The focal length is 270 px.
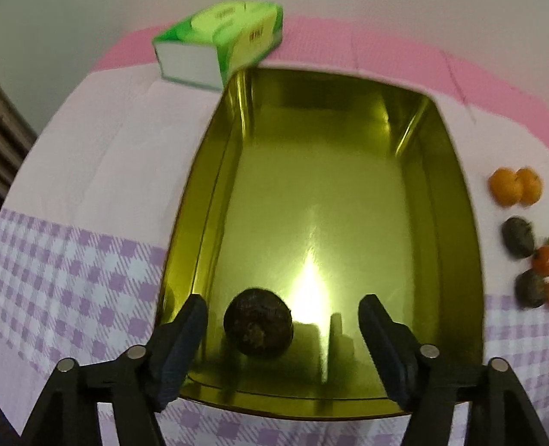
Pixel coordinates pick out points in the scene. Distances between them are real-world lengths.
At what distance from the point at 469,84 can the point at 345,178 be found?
309 millimetres

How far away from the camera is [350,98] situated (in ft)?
0.698

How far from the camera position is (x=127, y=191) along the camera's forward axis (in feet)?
0.658

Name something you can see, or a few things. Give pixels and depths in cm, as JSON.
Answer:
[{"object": "green box", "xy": [220, 42], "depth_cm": 20.2}, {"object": "gold tin", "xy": [463, 212], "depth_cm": 14.4}, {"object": "dark fruit", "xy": [259, 321], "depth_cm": 13.3}]

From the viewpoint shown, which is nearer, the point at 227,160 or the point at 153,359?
the point at 153,359

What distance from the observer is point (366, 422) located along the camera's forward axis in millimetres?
127

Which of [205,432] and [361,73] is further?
[361,73]

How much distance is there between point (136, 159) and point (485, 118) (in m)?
0.413

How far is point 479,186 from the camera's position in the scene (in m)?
0.202

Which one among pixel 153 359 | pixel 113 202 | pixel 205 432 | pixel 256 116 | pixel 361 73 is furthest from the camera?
pixel 361 73

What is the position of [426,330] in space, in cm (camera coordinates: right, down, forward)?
(10.5, 7.4, 15.1)

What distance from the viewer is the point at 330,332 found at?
15.4cm

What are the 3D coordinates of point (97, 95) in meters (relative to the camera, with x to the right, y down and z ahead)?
(-0.243, -0.175, 0.272)

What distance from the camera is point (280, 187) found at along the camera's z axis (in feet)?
0.653

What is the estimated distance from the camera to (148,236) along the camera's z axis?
18.2cm

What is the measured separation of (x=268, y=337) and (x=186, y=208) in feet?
0.274

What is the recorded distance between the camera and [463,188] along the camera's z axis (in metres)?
0.146

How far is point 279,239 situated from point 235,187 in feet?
0.177
